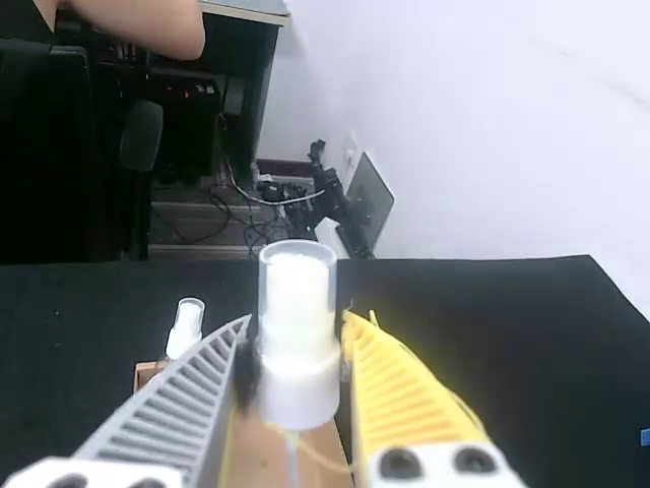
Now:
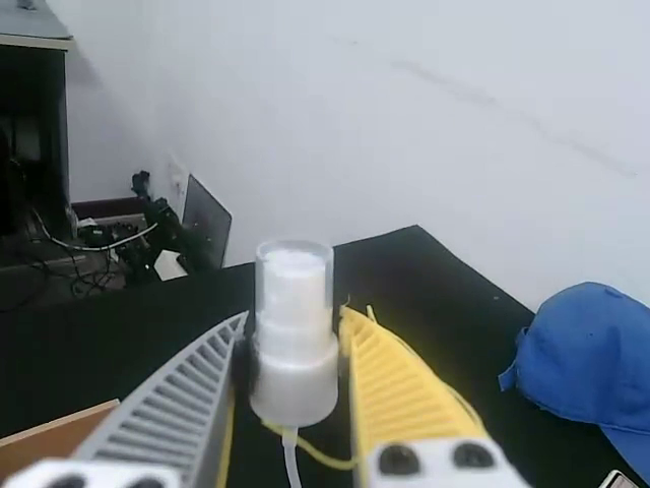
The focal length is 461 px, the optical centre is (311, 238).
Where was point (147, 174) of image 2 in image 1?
[323, 143]
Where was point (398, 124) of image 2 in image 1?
[596, 148]
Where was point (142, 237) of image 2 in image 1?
[308, 200]
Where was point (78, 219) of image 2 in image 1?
[259, 173]
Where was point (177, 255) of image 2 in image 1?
[336, 224]
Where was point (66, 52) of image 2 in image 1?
[282, 27]
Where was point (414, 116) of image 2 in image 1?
[617, 143]
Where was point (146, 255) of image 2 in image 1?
[309, 218]
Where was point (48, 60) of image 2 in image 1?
[265, 33]
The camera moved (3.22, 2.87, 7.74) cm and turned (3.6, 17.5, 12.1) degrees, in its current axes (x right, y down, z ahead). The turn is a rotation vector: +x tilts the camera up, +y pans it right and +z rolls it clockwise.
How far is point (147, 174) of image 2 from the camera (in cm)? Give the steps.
Same point in image 1: (323, 143)
Lens distortion: small
Corrected for the turn = (323, 143) rotated by (-3.6, -17.5, -12.1) degrees = (162, 184)
Disparity in x = 162 − 147 = 15 px
Pixels from centre = 162 − 311 = -149 px
Depth = (focal length × move right − pixels from centre × move ahead) / disparity = (461 × 3.22 − (-149) × 7.74) / 15 = (1484.42 − (-1153.26)) / 15 = 2637.68 / 15 = 175.8 cm
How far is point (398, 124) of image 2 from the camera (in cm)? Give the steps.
Same point in image 1: (596, 148)
Lens distortion: small
Corrected for the turn = (596, 148) rotated by (-3.6, -17.5, -12.1) degrees = (408, 150)
Disparity in y = 150 − 124 = 26 px
Pixels from centre = 150 − 238 = -88 px
Depth = (focal length × move down − pixels from centre × move ahead) / disparity = (461 × 2.87 − (-88) × 7.74) / 26 = (1323.07 − (-681.12)) / 26 = 2004.19 / 26 = 77.1 cm
